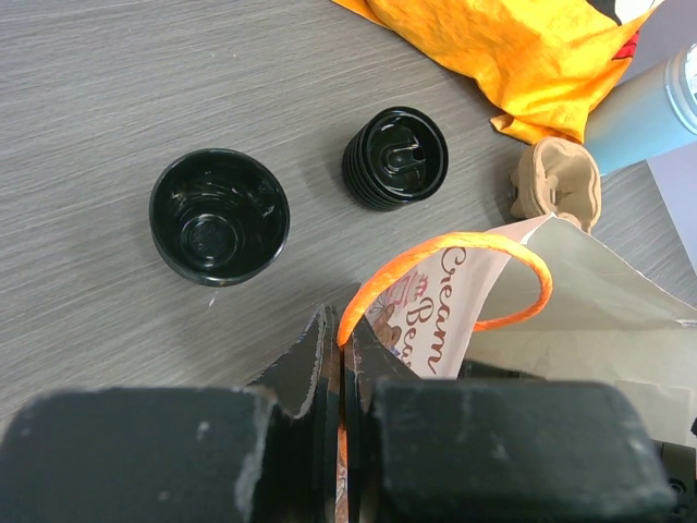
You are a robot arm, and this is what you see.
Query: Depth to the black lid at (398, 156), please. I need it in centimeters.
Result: About 41.0 cm from the camera.
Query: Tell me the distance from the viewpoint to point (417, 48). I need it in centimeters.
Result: I'd say 51.6 cm.
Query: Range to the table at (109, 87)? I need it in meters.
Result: 0.377 m from the camera.
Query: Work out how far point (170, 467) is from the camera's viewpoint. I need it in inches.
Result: 1.2 in, roughly.
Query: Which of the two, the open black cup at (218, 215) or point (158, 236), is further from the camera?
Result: The farther one is the open black cup at (218, 215).
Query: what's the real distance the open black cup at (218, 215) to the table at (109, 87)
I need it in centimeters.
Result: Roughly 15.9 cm.
